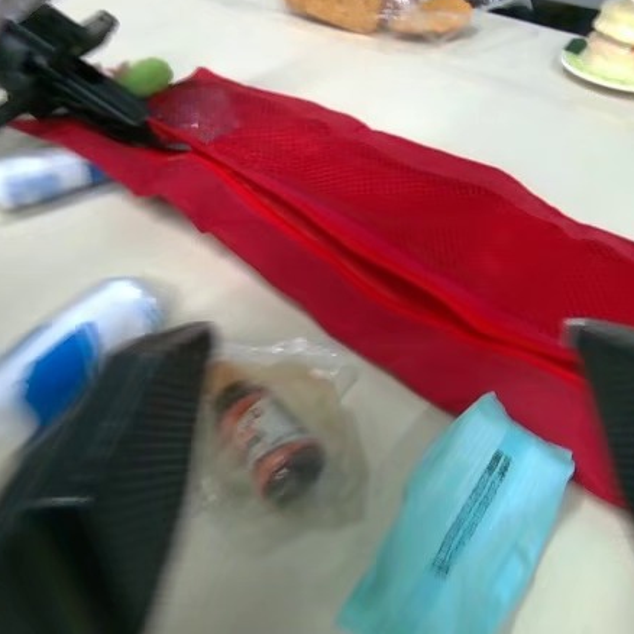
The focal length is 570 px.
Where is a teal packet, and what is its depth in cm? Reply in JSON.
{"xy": [456, 559], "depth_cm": 16.0}
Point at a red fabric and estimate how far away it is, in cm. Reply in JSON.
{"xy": [424, 258], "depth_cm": 29.9}
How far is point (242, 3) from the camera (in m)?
0.667
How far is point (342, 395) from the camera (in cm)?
23.7
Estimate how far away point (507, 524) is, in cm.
17.1
